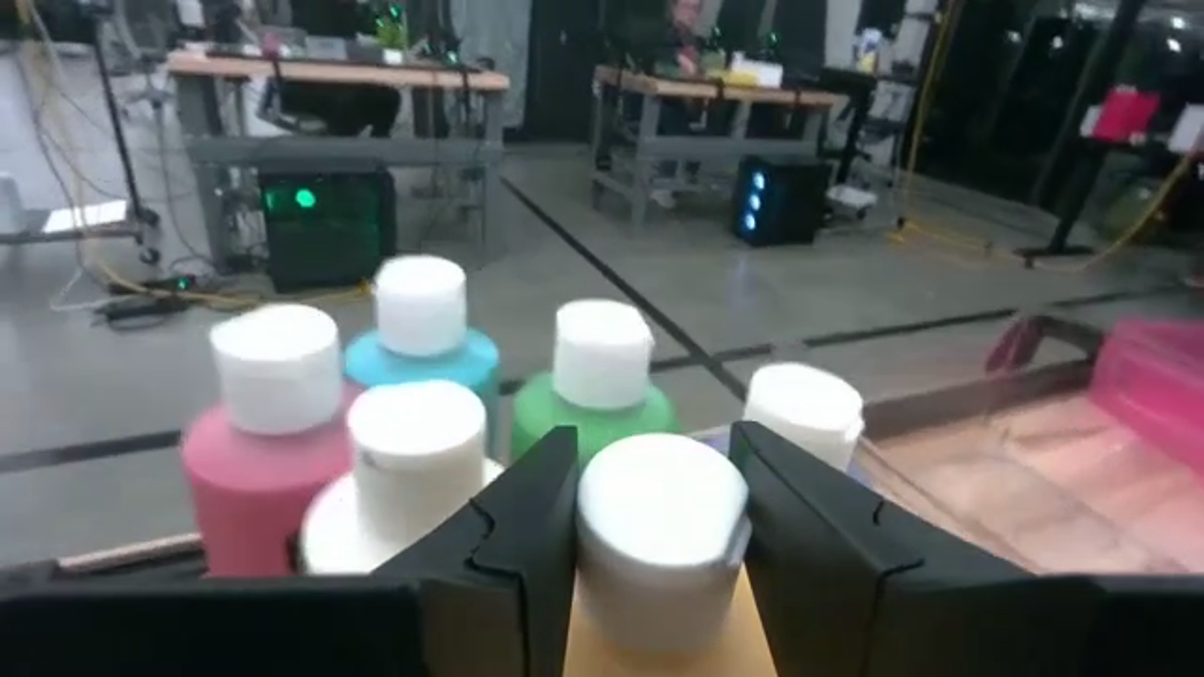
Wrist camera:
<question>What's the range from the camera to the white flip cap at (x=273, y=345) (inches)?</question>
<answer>5.6 inches</answer>
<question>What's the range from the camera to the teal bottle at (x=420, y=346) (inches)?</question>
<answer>7.4 inches</answer>
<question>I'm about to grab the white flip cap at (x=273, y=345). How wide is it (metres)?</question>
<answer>0.029 metres</answer>
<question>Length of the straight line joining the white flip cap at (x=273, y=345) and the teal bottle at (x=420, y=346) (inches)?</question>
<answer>2.0 inches</answer>
